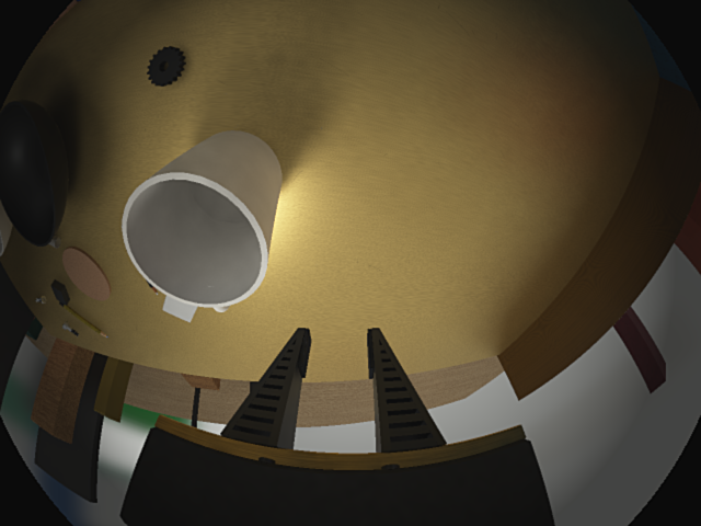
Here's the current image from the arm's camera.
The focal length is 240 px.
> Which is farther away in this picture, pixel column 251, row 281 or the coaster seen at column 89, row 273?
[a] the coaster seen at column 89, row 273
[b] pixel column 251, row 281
a
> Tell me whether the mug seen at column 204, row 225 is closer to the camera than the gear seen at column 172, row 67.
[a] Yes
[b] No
b
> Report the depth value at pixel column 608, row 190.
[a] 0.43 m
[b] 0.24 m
b
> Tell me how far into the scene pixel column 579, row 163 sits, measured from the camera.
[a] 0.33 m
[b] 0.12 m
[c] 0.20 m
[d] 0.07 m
c
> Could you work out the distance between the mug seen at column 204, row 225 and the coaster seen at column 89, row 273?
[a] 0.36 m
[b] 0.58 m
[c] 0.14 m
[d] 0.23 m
d
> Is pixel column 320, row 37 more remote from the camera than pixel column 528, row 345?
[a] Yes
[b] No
b
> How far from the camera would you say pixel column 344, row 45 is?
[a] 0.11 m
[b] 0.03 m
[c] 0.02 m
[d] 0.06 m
a
